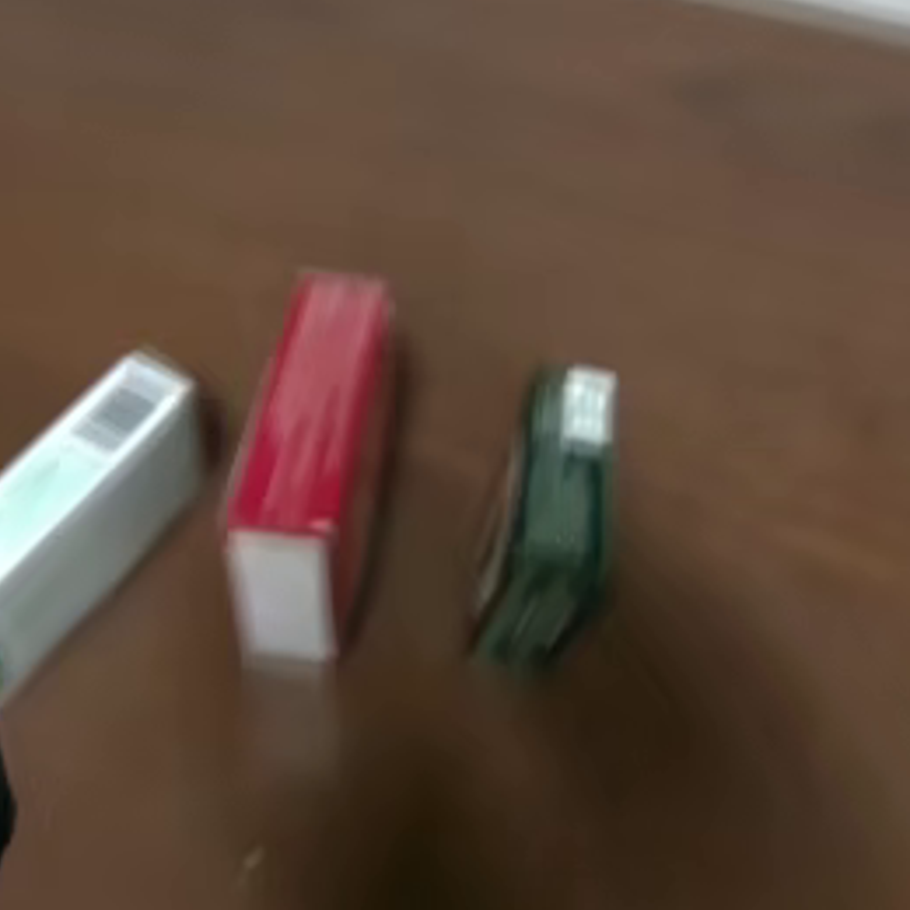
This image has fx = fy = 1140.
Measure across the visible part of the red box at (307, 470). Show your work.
Real size: about 11.0 cm
Edge pixels: (273, 658), (342, 279)
Size in pixels = sqrt((342 - 273)^2 + (658 - 279)^2) = 385 px
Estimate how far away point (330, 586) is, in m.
0.297
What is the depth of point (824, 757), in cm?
32.6
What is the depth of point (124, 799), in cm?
30.0
